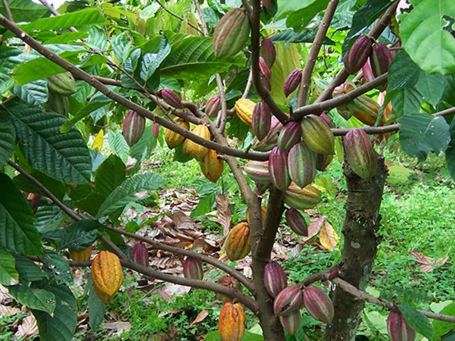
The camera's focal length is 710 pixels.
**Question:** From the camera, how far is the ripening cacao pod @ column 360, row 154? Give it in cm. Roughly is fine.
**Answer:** 184 centimetres

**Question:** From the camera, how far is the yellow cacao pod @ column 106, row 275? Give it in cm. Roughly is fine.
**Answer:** 227 centimetres

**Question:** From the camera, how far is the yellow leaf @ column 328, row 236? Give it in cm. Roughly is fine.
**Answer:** 380 centimetres

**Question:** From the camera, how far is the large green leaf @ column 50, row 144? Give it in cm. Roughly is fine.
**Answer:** 211 centimetres

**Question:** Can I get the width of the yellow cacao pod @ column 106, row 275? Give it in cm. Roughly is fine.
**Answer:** 10 centimetres

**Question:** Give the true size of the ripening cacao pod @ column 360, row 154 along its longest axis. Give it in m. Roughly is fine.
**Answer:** 0.14 metres

